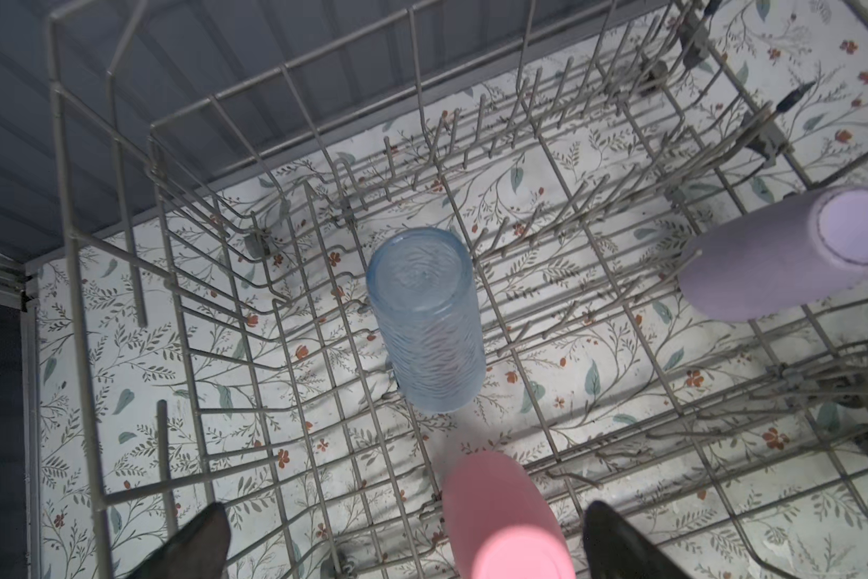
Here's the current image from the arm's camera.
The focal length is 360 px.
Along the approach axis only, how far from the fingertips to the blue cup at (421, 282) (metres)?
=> 0.136 metres ahead.
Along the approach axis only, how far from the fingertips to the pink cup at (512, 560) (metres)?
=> 0.059 metres ahead.
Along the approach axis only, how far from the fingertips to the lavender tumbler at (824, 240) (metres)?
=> 0.144 metres ahead.
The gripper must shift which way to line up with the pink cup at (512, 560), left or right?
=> Hmm, right.
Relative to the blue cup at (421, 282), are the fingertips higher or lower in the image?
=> The fingertips are lower in the image.
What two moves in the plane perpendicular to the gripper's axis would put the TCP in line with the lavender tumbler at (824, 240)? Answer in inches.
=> It's 9.8 inches right and 1.2 inches up in the gripper's frame.
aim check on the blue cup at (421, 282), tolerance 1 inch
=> yes
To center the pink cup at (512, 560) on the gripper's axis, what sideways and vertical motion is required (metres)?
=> To line the gripper up with the pink cup at (512, 560) in its own frame, it should move 0.061 metres right and 0.116 metres down.
